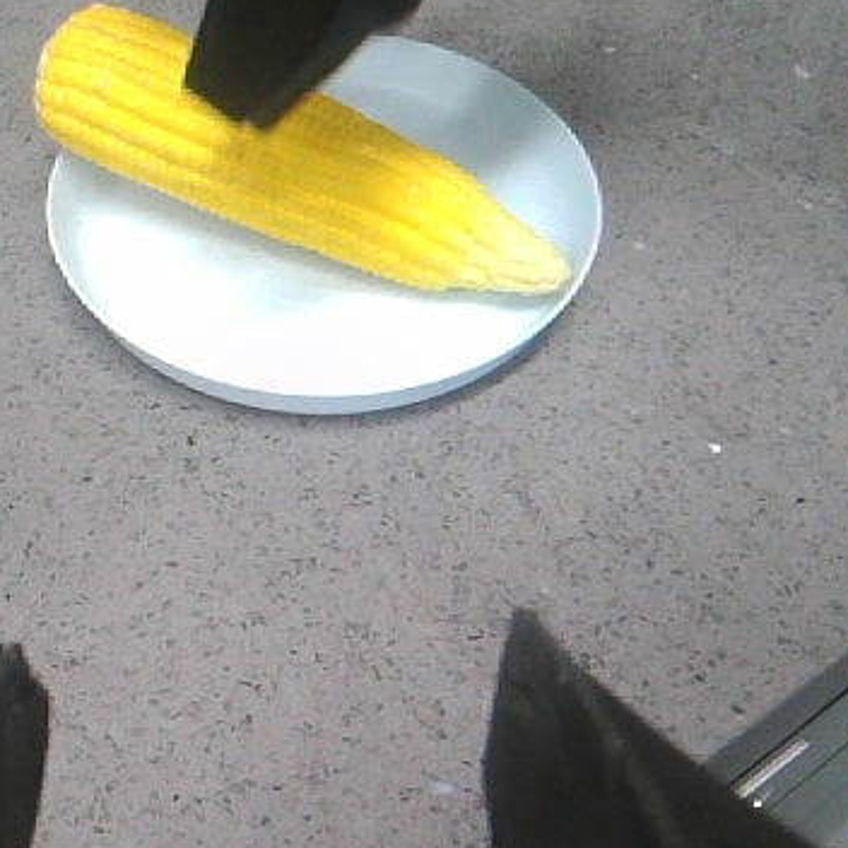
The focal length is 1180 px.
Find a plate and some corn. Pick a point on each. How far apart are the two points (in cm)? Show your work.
Plate: pixel (220, 319), depth ≈ 37.8 cm
Corn: pixel (338, 174), depth ≈ 36.2 cm
Offset in the image plane ≈ 5.6 cm
Depth offset = 37.8 - 36.2 = 1.6 cm
Distance = √(offset in the image plane² + depth offset²) = √(5.6² + 1.6²) = 5.8 cm
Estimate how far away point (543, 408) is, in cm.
35.7
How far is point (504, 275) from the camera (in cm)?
36.6
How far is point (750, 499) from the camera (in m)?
0.34
